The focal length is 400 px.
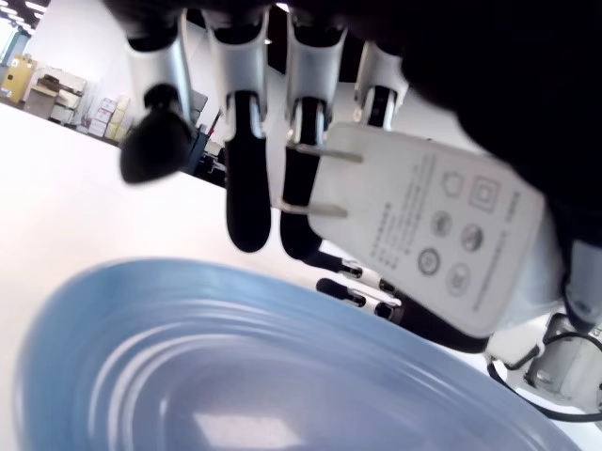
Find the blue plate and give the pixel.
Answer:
[236,377]

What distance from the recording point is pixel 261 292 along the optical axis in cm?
15.0

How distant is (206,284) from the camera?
13.2 cm

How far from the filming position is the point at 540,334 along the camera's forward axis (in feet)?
0.50

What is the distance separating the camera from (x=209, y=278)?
133 millimetres

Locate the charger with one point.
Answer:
(428, 240)

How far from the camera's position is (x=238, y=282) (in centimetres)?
14.3
